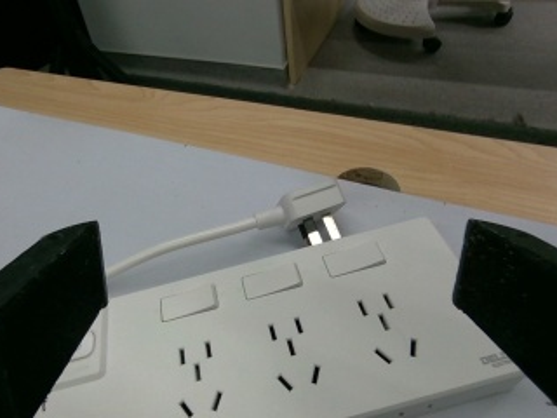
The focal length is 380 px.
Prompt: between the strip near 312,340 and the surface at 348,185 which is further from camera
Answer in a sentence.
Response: The surface at 348,185 is further.

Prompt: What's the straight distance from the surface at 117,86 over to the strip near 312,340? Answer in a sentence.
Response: My estimate is 39.5 centimetres.

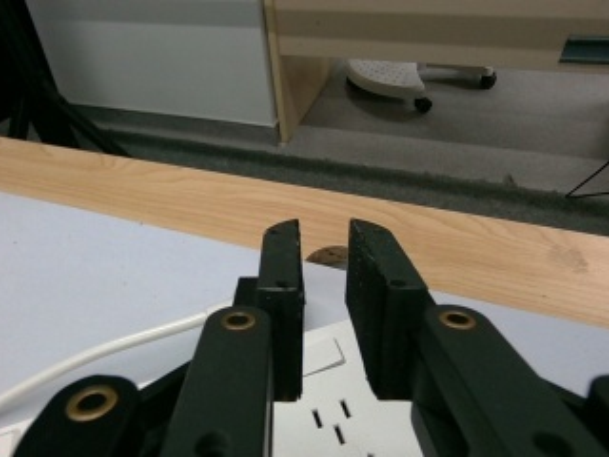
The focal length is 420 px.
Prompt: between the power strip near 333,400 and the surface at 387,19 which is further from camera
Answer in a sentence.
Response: The surface at 387,19 is further.

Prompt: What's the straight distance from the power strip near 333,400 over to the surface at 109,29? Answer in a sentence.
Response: My estimate is 156.9 centimetres.

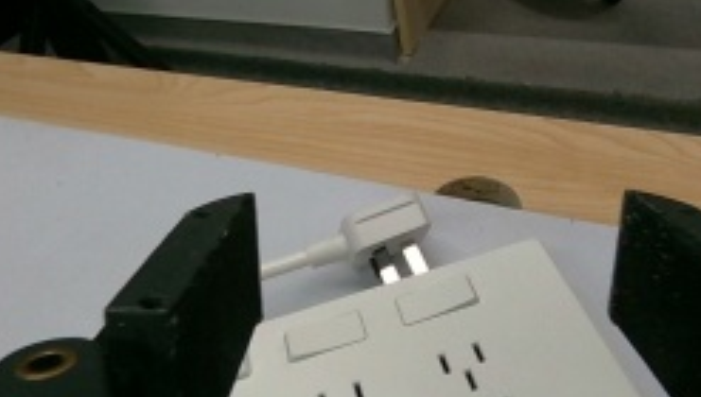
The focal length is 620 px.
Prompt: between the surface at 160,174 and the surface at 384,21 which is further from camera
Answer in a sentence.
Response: The surface at 384,21 is further.

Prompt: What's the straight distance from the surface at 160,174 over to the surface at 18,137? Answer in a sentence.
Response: My estimate is 12.5 centimetres.

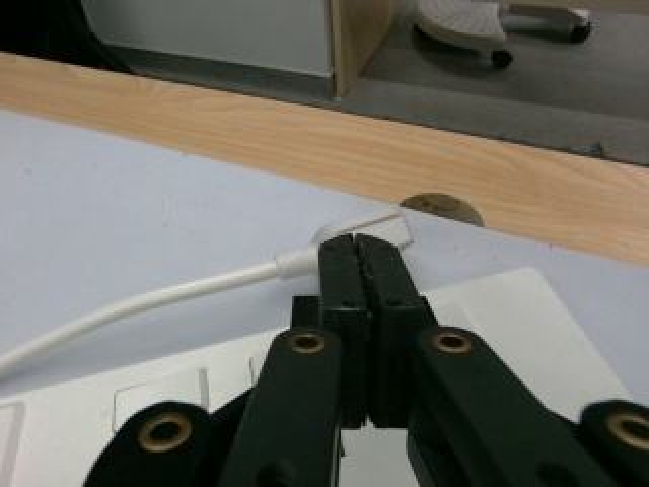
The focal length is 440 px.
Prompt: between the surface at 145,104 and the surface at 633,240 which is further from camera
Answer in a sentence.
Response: The surface at 145,104 is further.

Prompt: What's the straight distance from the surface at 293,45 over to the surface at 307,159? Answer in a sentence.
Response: My estimate is 122.1 centimetres.

